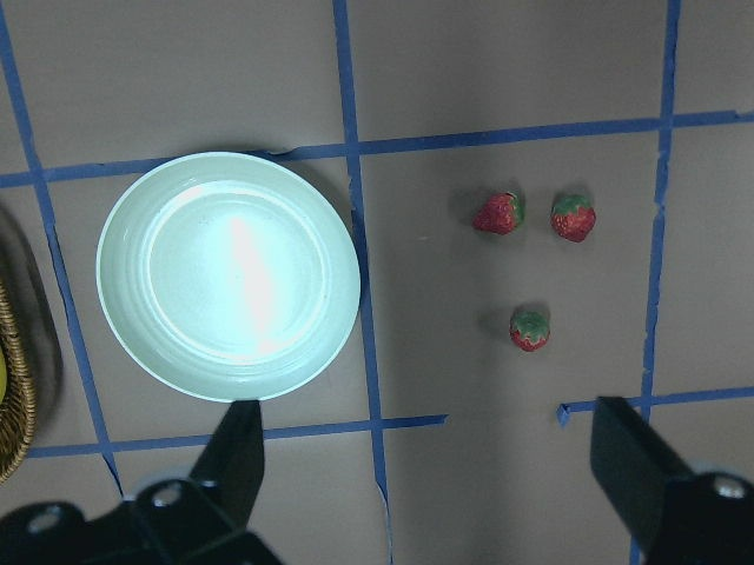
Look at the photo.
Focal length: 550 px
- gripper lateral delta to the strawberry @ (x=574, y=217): Right: 12 cm
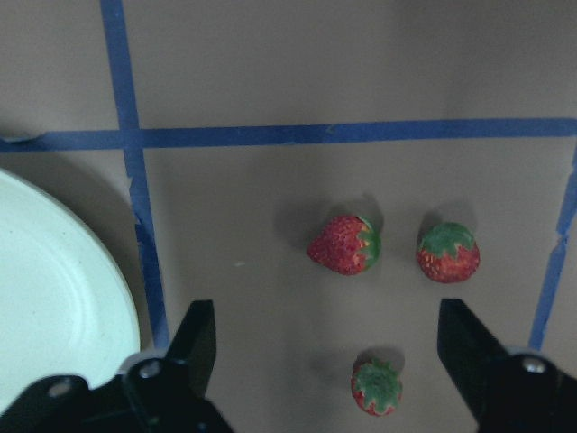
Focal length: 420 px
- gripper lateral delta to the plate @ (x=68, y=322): Left: 14 cm
